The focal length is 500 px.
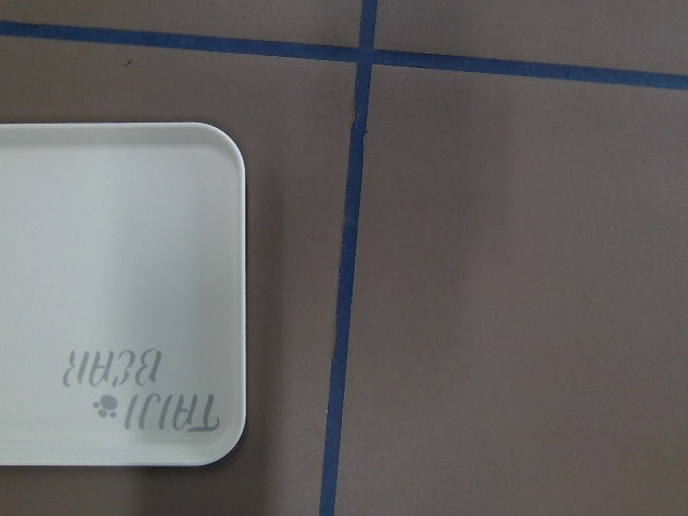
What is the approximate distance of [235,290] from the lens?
337mm

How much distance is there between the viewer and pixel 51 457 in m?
0.33

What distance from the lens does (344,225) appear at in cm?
34.0

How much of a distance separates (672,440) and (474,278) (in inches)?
7.00

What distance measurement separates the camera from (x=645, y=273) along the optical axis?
0.34 meters

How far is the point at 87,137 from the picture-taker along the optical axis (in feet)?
1.10

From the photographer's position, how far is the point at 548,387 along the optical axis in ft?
1.12

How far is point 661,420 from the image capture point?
343 millimetres

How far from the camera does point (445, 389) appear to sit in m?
0.34

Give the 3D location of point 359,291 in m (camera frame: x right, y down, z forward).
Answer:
(0.010, 0.024, 0.340)

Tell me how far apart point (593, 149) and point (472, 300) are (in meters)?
0.13

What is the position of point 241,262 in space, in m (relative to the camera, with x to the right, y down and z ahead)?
(-0.071, 0.004, 0.337)

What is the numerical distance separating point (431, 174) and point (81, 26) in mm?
260

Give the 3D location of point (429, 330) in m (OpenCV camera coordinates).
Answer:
(0.058, 0.051, 0.341)

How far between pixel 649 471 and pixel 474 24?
0.33m

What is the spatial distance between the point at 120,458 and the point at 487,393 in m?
0.25

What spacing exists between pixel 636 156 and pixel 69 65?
0.40 m

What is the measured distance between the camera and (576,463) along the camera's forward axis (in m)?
0.34
